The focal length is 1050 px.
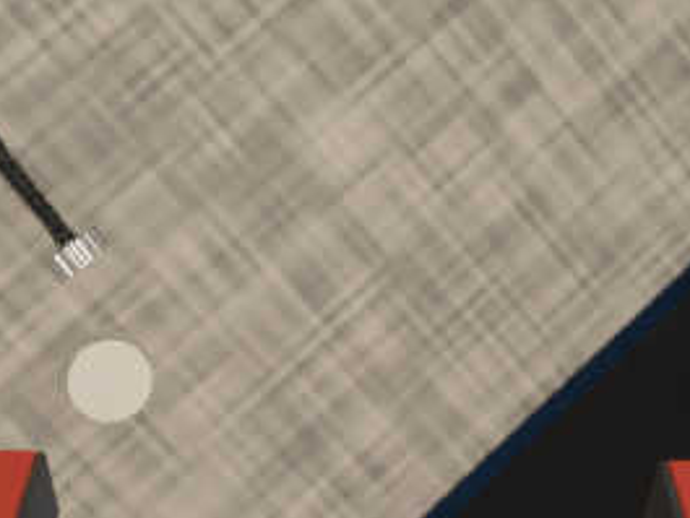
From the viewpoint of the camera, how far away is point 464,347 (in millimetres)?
365

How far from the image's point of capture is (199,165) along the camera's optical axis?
34.1 cm

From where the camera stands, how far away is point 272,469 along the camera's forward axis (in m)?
0.357

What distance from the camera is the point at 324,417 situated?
1.176 feet

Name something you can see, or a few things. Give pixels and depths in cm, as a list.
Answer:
- cap [110, 376]: 32.5 cm
- bolt [42, 212]: 32.1 cm

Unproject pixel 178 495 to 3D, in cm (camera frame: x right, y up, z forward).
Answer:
(-5.5, -7.8, 35.2)

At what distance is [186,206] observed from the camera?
1.121 ft

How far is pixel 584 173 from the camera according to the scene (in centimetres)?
36.7

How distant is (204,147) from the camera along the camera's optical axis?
13.41 inches

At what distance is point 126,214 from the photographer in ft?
1.110
